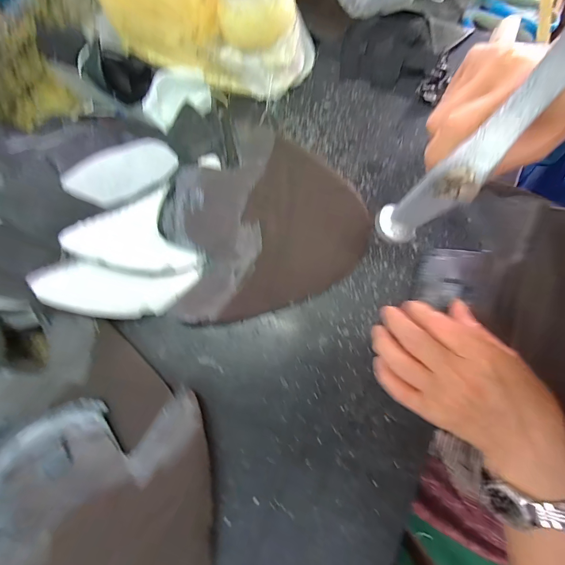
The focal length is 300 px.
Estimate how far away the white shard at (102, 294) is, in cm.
25.9
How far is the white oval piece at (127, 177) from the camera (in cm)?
28.2
